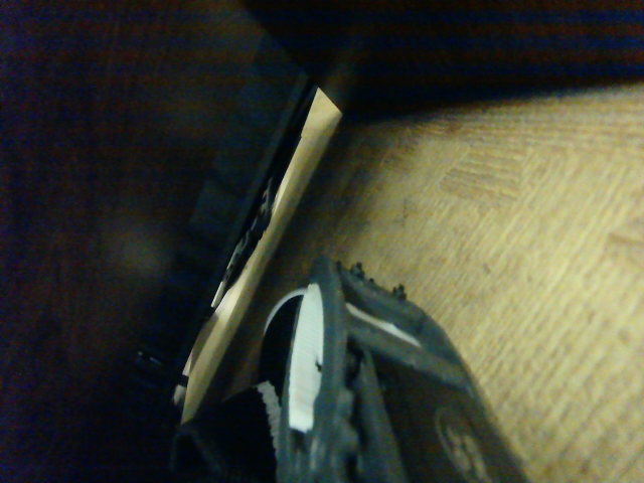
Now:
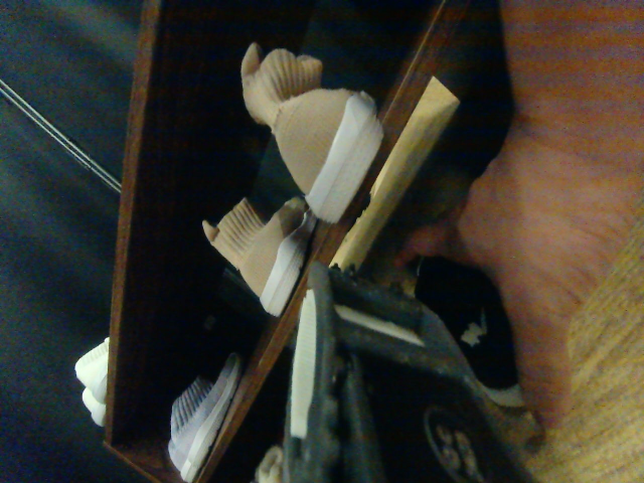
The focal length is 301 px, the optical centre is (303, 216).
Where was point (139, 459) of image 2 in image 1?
out of view
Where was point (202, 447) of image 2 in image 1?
out of view
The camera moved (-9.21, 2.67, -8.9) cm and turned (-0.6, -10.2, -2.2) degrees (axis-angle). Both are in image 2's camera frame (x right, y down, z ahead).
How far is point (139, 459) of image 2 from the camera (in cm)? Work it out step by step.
Same point in image 1: out of view, so can't triangulate
Depth ≈ 33.4 cm
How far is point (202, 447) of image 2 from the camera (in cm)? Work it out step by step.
Same point in image 1: out of view, so can't triangulate
Depth ≈ 29.6 cm
